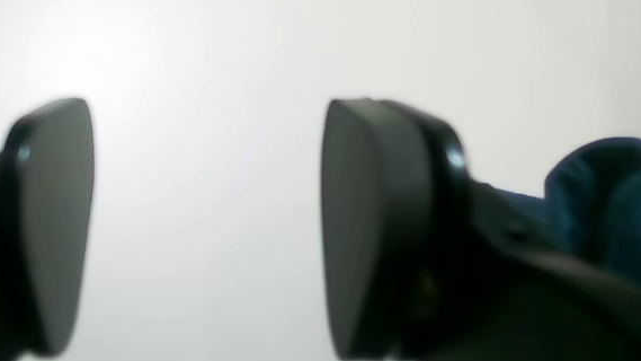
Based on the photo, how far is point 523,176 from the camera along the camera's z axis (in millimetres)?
316

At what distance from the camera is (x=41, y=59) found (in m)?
0.222

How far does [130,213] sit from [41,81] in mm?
61

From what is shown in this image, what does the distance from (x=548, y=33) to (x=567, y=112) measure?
1.83 inches

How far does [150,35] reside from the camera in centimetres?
24.7

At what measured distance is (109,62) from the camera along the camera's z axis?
235 mm

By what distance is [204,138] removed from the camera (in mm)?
244

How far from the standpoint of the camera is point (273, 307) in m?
0.234

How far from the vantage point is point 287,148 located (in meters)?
0.260

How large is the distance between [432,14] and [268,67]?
3.98 inches

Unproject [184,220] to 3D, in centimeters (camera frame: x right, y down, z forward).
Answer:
(-5.3, 1.5, 22.9)

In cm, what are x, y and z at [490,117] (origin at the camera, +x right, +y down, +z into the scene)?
(8.1, -3.1, 31.9)

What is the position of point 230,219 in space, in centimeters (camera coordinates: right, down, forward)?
(-3.6, 1.5, 23.8)

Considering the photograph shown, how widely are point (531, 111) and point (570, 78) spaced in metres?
0.039

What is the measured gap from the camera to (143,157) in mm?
229

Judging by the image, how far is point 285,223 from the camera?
0.248 m

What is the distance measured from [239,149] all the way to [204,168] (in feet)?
0.059
